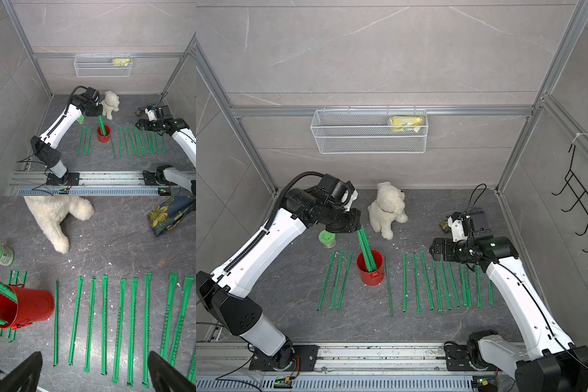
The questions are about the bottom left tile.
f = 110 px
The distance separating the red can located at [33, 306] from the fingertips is 23.7 centimetres.
